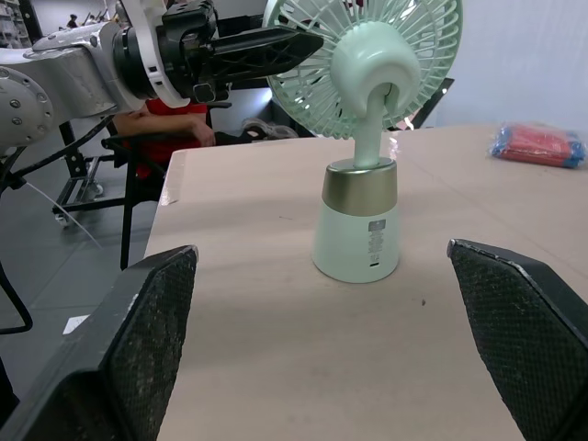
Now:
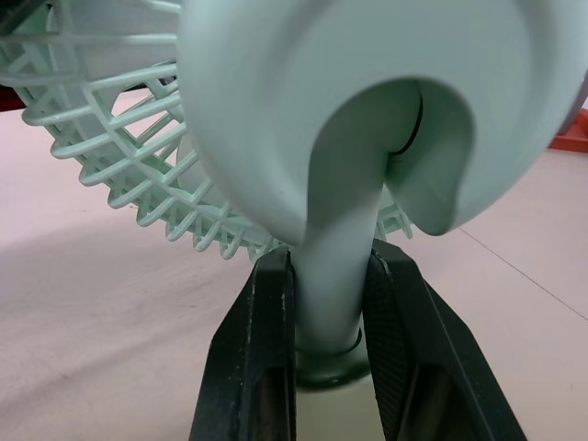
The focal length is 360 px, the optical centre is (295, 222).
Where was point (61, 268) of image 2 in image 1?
[226, 245]
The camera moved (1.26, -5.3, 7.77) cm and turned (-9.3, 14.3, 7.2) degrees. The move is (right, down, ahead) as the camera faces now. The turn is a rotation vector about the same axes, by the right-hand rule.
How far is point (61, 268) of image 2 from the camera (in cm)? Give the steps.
Same point in image 1: (226, 245)
Lens distortion: small
Without the rotation = (226, 245) rotated by (9.3, -14.3, -7.2) degrees = (126, 201)
Parallax in y = 201 - 268 = -67 px
Pixels from centre = 201 - 222 = -21 px
Depth = (focal length · move down - pixels from centre · move ahead) / parallax = (360 · (-5.3) - (-21) · 7.77) / (-67) = (-1908 - (-163.17)) / (-67) = -1744.83 / (-67) = 26.0 cm
